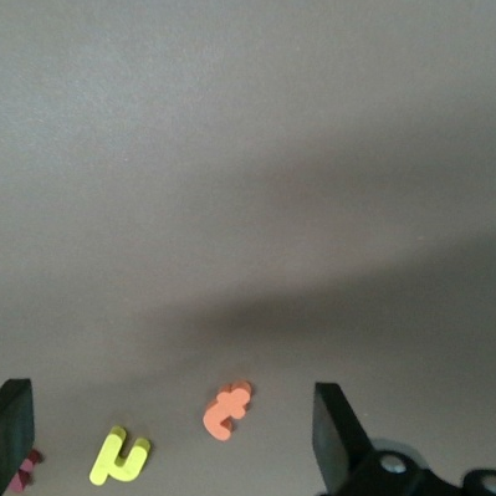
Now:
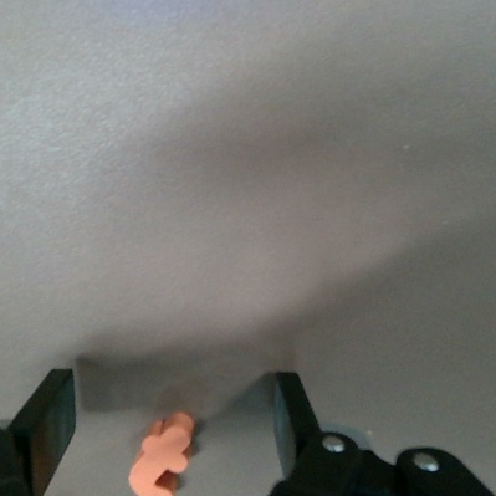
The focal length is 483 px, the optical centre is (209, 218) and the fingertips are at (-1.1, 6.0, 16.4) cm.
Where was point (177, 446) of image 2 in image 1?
[239, 401]
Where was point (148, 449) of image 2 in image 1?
[220, 400]
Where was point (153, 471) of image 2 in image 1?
[220, 416]
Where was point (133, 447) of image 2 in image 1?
[208, 397]
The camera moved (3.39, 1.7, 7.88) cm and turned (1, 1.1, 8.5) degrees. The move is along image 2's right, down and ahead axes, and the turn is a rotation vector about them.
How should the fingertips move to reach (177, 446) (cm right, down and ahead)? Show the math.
Match in image 1: (239, 401)
Lens distortion: small
Corrected for the turn = (239, 401) rotated by (-1, -1.1, -8.5) degrees = (257, 405)
Shift in x = 257 − 177 = 80 px
Pixels from centre = 257 − 209 = 48 px
Depth = (focal length × move right − pixels from centre × move ahead) ÷ shift = (483 × 3.39 − 48 × 7.88) ÷ 80 = (1637.37 − 378.24) ÷ 80 = 1259.13 ÷ 80 = 15.7 cm
Right of the camera = (x − centre x) × depth ÷ focal length = (177 − 209) × 15.7 ÷ 483 = -1.0 cm
Down from the camera = (y − centre y) × depth ÷ focal length = (446 − 218) × 15.7 ÷ 483 = 7.4 cm
From the fingertips = (right, down, depth) − fingertips = (-1.0, 7.4, 15.7) − (-1.1, 6.0, 16.4) = (0.1, 1.4, -0.7) cm
Would the fingertips close on that exact spot? maybe
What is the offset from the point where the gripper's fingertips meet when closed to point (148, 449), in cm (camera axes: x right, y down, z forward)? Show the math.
Match in image 1: (220, 400)
Lens distortion: small
Corrected for the turn = (220, 400) rotated by (-1, -1.1, -8.5) degrees = (238, 407)
Shift in x = 238 − 148 = 90 px
Pixels from centre = 238 − 209 = 29 px
Depth = (focal length × move right − pixels from centre × move ahead) ÷ shift = (483 × 3.39 − 29 × 7.88) ÷ 90 = (1637.37 − 228.52) ÷ 90 = 1408.85 ÷ 90 = 15.7 cm
Right of the camera = (x − centre x) × depth ÷ focal length = (148 − 209) × 15.7 ÷ 483 = -2.0 cm
Down from the camera = (y − centre y) × depth ÷ focal length = (449 − 218) × 15.7 ÷ 483 = 7.5 cm
From the fingertips = (right, down, depth) − fingertips = (-2.0, 7.5, 15.7) − (-1.1, 6.0, 16.4) = (-0.9, 1.5, -0.7) cm
Would the fingertips close on that exact spot? maybe
